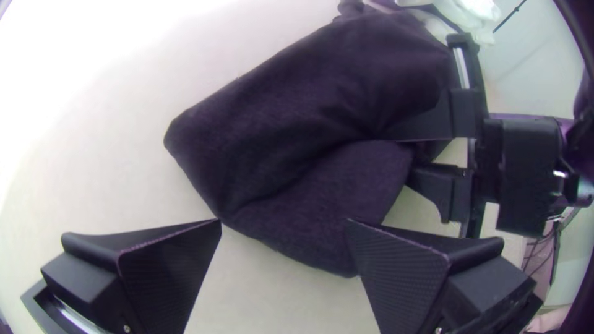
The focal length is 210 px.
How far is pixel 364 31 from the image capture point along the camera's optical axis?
0.496ft

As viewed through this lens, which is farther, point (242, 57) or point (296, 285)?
point (242, 57)

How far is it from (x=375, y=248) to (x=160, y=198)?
5.65 inches

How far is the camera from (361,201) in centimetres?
12.7

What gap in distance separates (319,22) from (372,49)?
10.7 cm

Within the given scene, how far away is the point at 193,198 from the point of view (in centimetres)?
14.4

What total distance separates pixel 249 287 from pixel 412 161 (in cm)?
14.7

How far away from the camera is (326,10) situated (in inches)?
8.89

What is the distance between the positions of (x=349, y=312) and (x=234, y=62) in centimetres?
24.2

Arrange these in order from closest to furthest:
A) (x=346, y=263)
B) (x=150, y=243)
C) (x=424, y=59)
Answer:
(x=150, y=243)
(x=346, y=263)
(x=424, y=59)

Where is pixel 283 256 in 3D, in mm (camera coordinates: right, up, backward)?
(1, -61, -143)

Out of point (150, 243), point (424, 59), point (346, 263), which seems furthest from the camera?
point (424, 59)

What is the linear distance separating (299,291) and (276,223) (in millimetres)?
58

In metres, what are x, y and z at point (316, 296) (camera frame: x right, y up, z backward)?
(0.026, -0.094, -0.139)

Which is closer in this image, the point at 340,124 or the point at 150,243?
the point at 150,243

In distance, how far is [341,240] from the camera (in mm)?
120

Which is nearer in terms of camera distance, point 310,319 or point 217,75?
point 310,319

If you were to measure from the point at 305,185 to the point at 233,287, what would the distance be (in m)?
0.088

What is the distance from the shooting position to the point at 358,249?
9.4 cm

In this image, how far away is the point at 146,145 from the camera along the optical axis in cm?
14.8

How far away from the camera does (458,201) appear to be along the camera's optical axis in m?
0.101

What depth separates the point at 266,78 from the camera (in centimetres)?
13.2

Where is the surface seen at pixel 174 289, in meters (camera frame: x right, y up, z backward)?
(-0.039, -0.043, -0.063)
